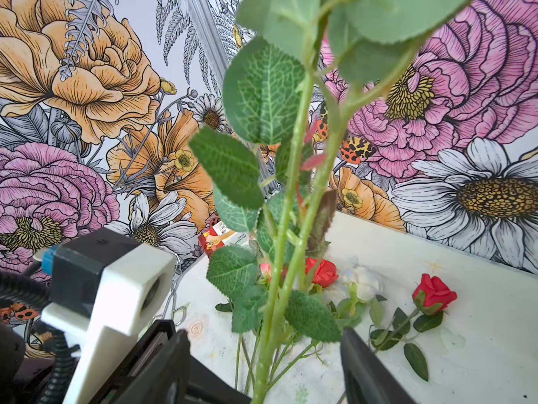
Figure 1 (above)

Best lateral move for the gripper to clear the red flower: left.
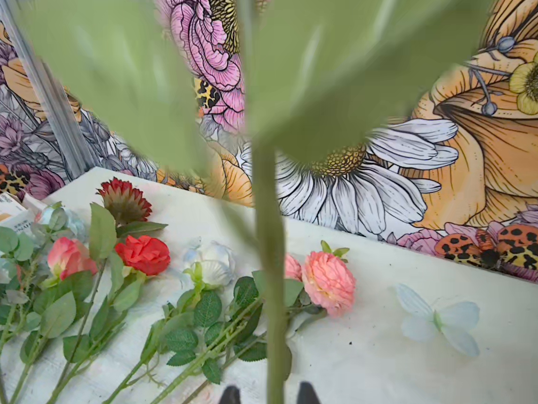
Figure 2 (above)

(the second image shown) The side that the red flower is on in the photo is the left.
